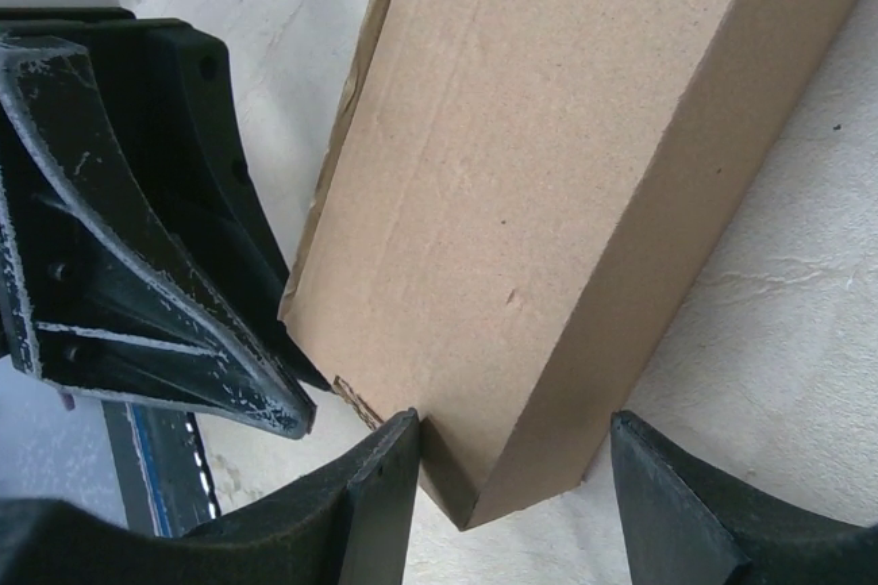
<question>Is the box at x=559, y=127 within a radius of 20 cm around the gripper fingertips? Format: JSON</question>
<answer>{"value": true}</answer>
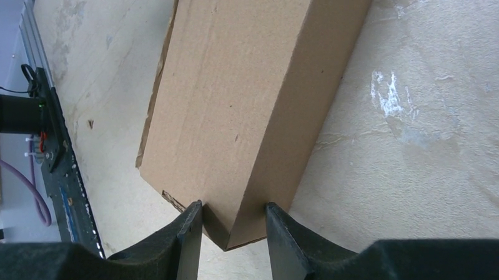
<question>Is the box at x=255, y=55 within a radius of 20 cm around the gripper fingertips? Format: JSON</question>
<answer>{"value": true}</answer>
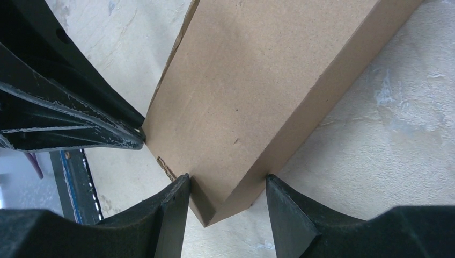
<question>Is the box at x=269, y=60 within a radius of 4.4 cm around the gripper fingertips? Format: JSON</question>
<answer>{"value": false}</answer>
